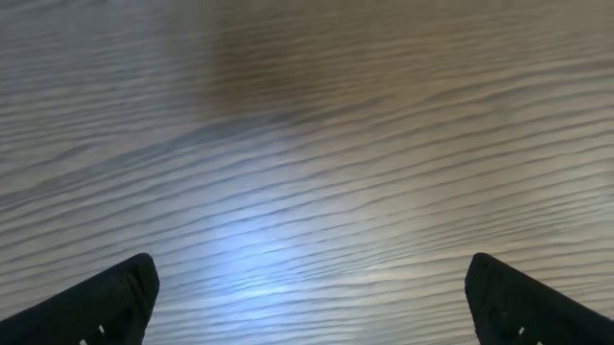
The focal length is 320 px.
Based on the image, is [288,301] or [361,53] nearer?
[361,53]

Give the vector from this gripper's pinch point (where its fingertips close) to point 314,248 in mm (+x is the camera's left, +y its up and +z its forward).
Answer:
(-6, -23, 131)

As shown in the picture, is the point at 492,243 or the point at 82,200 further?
the point at 492,243

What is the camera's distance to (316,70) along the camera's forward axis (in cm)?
21.1

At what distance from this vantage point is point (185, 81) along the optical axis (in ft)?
0.68

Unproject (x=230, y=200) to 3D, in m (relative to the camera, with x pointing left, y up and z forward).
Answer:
(0.052, -0.017, 0.220)

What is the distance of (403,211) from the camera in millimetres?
232

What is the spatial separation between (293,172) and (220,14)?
11.3cm

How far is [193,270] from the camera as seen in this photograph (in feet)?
0.74

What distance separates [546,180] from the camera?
0.776ft

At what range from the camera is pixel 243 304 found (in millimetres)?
232

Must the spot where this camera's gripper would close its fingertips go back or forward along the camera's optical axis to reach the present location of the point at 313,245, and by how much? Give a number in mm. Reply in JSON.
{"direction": "forward", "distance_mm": 130}

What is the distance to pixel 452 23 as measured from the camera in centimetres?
21.4

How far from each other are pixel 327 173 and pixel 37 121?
194 millimetres

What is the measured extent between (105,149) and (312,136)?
139mm

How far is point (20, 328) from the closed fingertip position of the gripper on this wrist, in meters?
0.07

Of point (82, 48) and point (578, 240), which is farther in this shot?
point (578, 240)

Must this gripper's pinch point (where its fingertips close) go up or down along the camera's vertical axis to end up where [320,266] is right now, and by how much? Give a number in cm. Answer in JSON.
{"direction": "down", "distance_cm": 3.7}

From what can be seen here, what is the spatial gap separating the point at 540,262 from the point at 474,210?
0.07m

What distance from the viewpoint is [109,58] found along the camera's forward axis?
7.87 inches

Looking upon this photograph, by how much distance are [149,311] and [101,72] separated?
173 mm

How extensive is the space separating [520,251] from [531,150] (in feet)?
0.26

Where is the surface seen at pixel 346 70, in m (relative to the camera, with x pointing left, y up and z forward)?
(-0.028, 0.072, 0.213)

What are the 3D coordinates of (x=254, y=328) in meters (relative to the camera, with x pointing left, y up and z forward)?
(0.038, -0.115, 0.236)

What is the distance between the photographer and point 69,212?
0.21 metres
